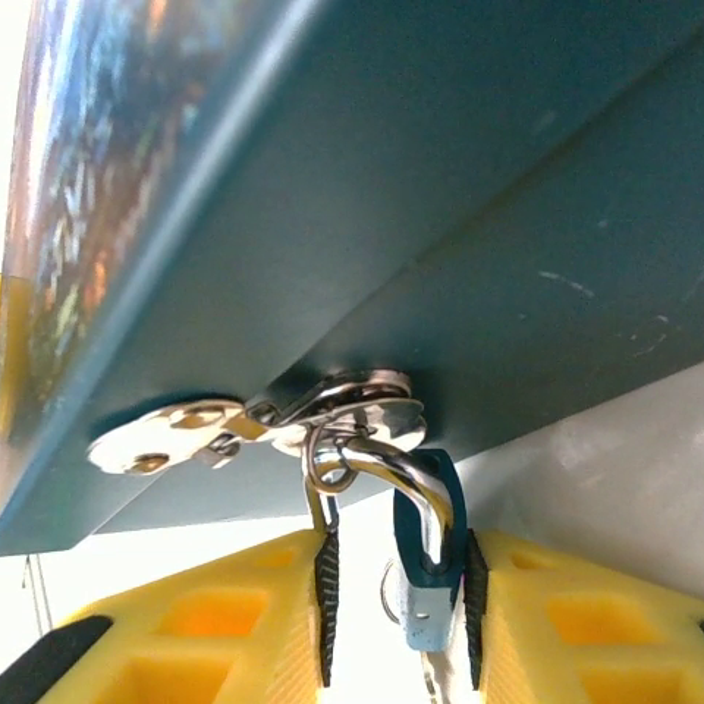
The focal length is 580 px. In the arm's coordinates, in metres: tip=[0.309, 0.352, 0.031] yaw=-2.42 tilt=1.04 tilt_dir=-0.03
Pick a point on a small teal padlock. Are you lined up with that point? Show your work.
Small teal padlock: at (427, 565)
Going straight down, the gripper lands at: (402, 558)
Offset right in the picture: about 0.006 m
Offset up in the picture: about 0.000 m
Picture right, in the arm's axes = (cos(yaw), sin(yaw)) = (cos(-2.42), sin(-2.42)) = (-0.751, -0.661)
Picture up, in the arm's axes = (-sin(yaw), cos(yaw)) = (0.661, -0.751)
Move = offset right * picture right + offset up * picture up = 0.006 * (-0.751, -0.661) + 0.000 * (0.661, -0.751) = (-0.005, -0.004) m
Goal = tip + move = (0.309, 0.352) + (-0.005, -0.004) = (0.304, 0.348) m
Length of the move = sqrt((-0.005)^2 + (-0.004)^2) = 0.006 m
Lined up (within 0.02 m)? 0.006 < 0.02, so yes
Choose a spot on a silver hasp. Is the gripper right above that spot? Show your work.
Silver hasp: at (354, 418)
Going straight down, the gripper lands at: (402, 558)
Offset right in the picture: about 0.014 m (measured parallel to the ground, though from here the point appears left of the landing spot)
Offset up in the picture: about 0.021 m
Picture right, in the arm's axes = (cos(yaw), sin(yaw)) = (cos(-2.42), sin(-2.42)) = (-0.751, -0.661)
Picture up, in the arm's axes = (-sin(yaw), cos(yaw)) = (0.661, -0.751)
Move = offset right * picture right + offset up * picture up = 0.014 * (-0.751, -0.661) + 0.021 * (0.661, -0.751) = (0.003, -0.025) m
Goal = tip + move = (0.309, 0.352) + (0.003, -0.025) = (0.312, 0.327) m
Length of the move = sqrt(0.003^2 + (-0.025)^2) = 0.025 m
Lined up (within 0.02 m)? 0.025 >= 0.02, so no
